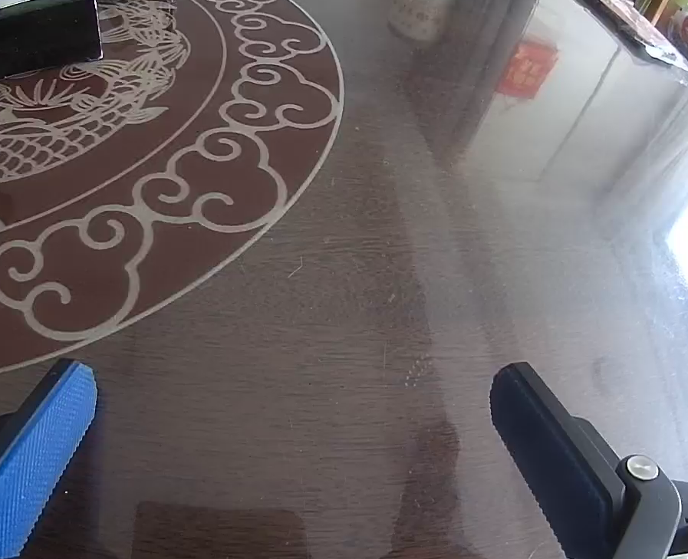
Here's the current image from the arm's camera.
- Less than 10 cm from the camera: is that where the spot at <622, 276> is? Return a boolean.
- False
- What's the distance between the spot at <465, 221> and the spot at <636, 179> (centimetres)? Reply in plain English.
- Straight-line distance, the spot at <465, 221> to the spot at <636, 179>: 13.4 cm.
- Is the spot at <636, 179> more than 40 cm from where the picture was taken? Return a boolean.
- False
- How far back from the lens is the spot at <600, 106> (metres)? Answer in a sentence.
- Relative to the camera, the spot at <600, 106> sits at a depth of 0.262 m.
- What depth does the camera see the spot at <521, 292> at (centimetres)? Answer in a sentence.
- From where the picture was taken, the spot at <521, 292> is about 16.0 cm away.
